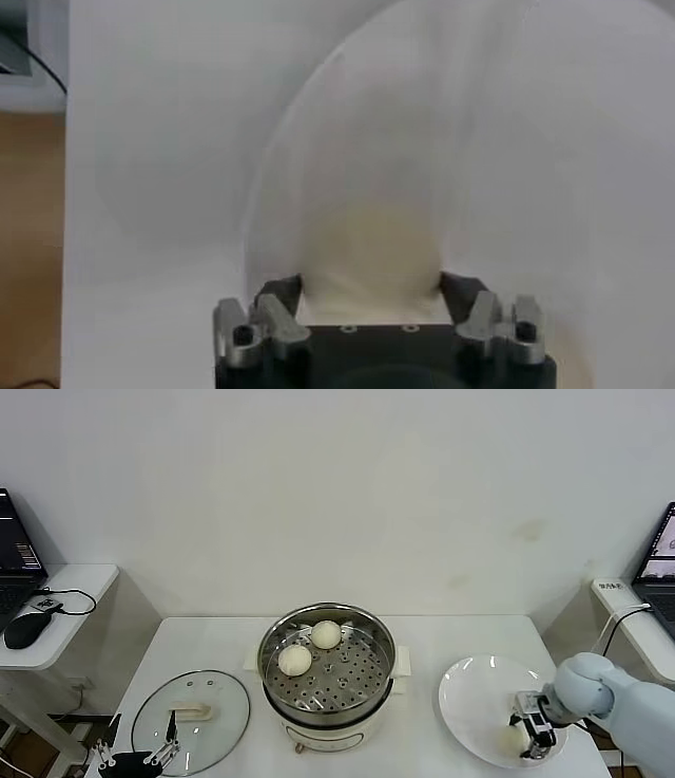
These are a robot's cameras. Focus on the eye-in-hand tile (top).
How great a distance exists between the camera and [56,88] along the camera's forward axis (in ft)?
2.314

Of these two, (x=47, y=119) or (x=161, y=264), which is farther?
(x=47, y=119)

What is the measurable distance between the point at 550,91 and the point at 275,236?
6.90 inches

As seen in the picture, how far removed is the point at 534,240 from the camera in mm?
253

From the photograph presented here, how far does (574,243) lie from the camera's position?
25.5 centimetres

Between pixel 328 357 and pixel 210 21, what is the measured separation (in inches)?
7.12

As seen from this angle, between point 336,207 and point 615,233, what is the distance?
0.173 m

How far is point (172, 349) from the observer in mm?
244

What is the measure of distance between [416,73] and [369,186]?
2.57 inches

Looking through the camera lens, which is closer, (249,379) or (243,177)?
(249,379)

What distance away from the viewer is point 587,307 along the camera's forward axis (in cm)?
25.9

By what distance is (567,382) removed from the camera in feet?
0.861

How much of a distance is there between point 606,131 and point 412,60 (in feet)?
0.414

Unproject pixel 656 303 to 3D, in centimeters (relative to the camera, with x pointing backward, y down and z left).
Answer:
(-26.1, 6.8, -19.9)

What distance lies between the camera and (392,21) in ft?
0.693

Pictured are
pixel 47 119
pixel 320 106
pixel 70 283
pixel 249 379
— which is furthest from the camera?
pixel 47 119

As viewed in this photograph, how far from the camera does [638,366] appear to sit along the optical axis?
26.3cm

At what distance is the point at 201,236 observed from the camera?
0.786 ft

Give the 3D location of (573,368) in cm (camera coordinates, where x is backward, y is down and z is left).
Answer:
(-26.2, 10.8, -14.7)

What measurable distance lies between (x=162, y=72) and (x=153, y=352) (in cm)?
15.4

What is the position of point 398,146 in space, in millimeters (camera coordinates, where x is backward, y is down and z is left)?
(-237, -26, -34)

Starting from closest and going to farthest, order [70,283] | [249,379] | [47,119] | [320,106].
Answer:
1. [249,379]
2. [320,106]
3. [70,283]
4. [47,119]
